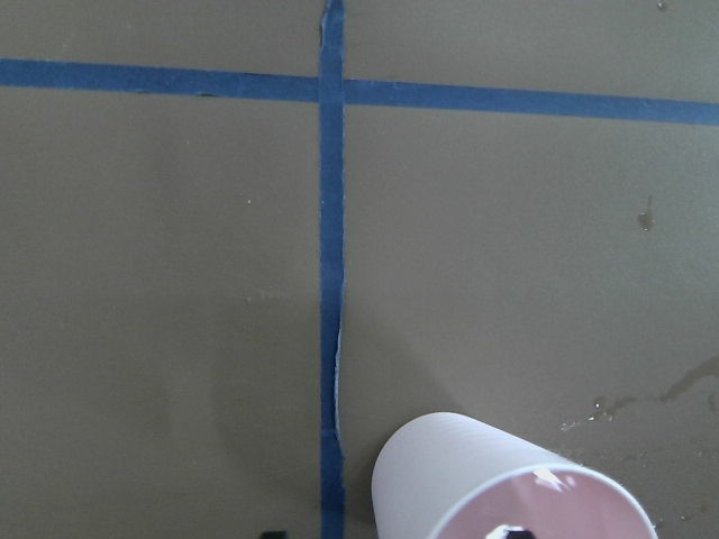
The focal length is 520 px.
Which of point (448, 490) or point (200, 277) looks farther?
point (200, 277)

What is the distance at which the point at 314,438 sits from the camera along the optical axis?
8.46 inches

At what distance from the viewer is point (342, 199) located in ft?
0.698

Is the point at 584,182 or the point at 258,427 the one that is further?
the point at 584,182

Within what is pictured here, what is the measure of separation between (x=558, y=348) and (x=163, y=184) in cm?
18.1

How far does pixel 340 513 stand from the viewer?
21.8 cm

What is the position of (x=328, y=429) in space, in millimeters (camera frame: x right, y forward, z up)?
(-13, 216, -65)

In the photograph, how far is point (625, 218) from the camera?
9.31 inches

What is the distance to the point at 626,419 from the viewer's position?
24.1 cm

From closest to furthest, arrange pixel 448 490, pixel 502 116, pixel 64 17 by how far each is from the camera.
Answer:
pixel 448 490
pixel 64 17
pixel 502 116

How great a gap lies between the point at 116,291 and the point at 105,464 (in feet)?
0.220

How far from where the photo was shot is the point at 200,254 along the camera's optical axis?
0.668ft

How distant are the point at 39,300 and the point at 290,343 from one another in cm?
9.4

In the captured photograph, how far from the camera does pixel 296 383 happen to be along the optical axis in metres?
0.213

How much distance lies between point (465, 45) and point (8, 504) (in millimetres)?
255

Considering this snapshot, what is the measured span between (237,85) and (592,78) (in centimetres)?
15.3

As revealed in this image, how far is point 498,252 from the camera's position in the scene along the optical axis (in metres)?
0.226

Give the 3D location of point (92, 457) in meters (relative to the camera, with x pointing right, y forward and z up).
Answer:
(-0.102, 0.200, -0.071)

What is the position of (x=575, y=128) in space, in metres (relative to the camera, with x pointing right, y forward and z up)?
(0.095, 0.230, 0.063)

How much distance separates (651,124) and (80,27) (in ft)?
0.790

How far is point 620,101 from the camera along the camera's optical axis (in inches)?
9.20

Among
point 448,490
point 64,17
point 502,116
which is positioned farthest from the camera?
point 502,116
